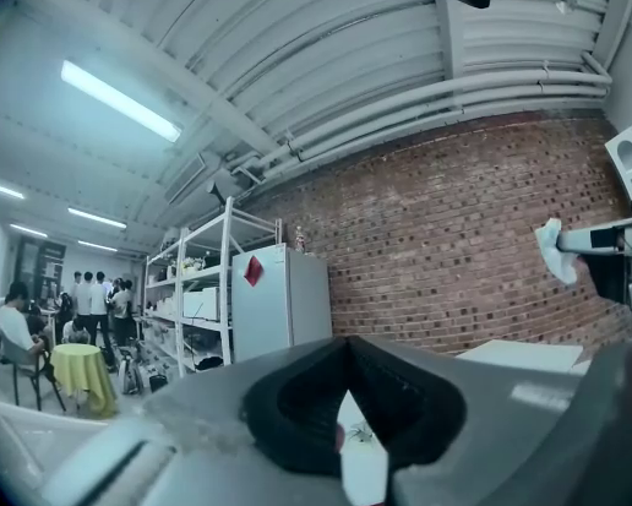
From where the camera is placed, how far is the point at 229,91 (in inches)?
46.49

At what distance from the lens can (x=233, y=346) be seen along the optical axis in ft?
4.02

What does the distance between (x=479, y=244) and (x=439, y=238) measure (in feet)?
0.93

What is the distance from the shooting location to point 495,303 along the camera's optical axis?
0.84 m

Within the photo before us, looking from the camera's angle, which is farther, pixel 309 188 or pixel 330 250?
pixel 309 188

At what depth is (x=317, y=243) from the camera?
1628 mm

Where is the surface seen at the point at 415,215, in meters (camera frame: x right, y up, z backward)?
(0.727, 0.275, -1.210)

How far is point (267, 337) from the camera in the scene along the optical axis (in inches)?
40.12

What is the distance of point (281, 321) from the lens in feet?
3.25

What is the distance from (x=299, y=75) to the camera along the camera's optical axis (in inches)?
43.73

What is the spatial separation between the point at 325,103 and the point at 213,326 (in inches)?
80.82

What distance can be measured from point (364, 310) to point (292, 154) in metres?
1.52

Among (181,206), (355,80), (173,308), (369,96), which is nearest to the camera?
(355,80)

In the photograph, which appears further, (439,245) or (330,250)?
(330,250)

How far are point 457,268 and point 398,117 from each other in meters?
1.22

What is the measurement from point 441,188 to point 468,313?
0.90 metres

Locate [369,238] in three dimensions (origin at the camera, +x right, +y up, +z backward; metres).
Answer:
(0.411, 0.112, -1.382)

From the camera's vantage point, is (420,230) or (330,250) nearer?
(420,230)

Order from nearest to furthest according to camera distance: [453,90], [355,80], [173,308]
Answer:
[453,90] < [355,80] < [173,308]

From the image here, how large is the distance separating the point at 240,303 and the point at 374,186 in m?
1.33

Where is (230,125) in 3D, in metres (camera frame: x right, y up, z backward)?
(-0.779, 1.103, -1.367)

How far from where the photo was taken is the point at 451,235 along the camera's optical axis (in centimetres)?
105.7

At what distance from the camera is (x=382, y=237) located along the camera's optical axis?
52.17 inches
